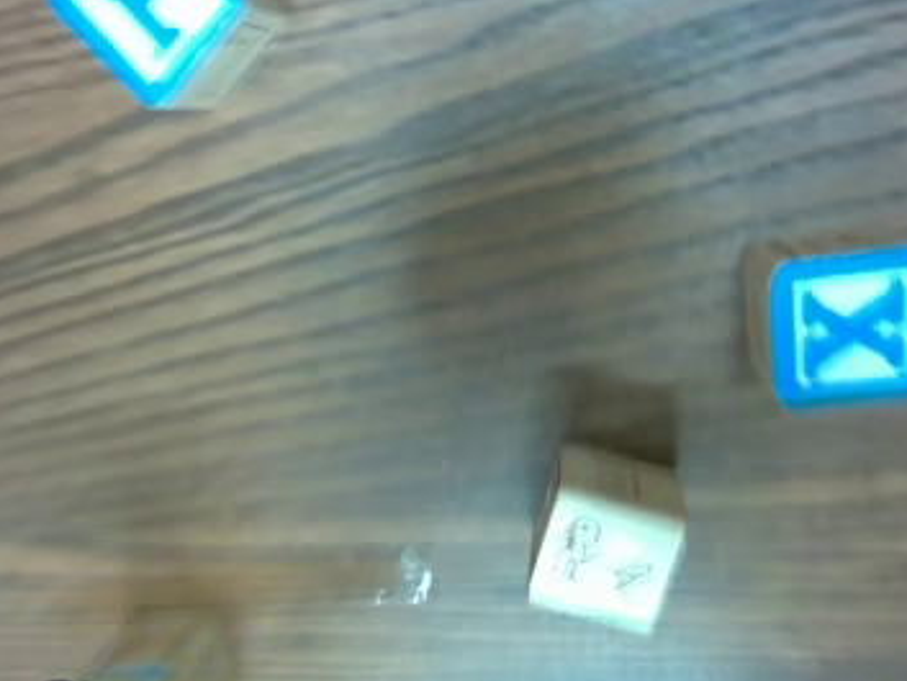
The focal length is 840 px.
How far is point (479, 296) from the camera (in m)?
0.203
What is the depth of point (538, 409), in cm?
21.0
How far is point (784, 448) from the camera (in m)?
0.204
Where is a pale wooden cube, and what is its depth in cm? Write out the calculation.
Pixel: (610, 540)
Endpoints: (590, 618), (630, 461)
Size in pixels = √((630 - 590)² + (618 - 461)²) = 162 px
Actual size ≈ 3.9 cm
Distance = focal length · actual size / size in pixels = 840 · 3.9 / 162 = 20.2 cm
